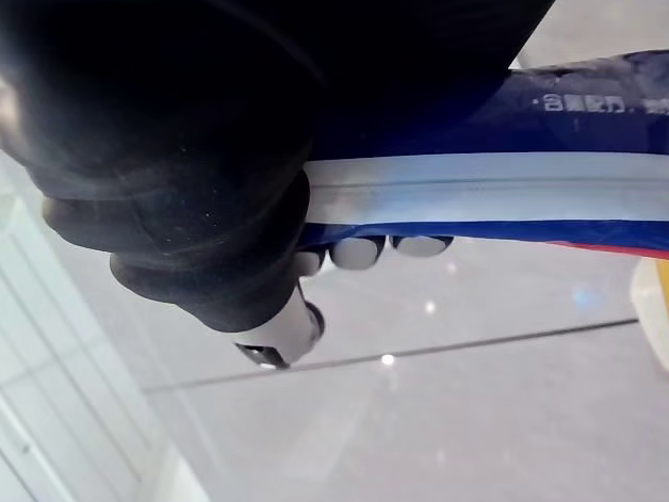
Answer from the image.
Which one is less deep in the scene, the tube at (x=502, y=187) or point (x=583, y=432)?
The tube at (x=502, y=187) is closest.

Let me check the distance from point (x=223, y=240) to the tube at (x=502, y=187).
They're about 7.5 cm apart.

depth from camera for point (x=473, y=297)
Depth: 53.8 cm.

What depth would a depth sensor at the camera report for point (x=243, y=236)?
6.8 cm or so.

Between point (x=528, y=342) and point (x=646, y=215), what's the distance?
49.8 cm or so.

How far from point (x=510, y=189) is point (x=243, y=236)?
Just about 7.3 cm.

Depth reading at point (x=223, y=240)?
Point (x=223, y=240) sits about 6.6 cm away.

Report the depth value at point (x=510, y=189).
The camera is 9.1 cm from point (x=510, y=189).

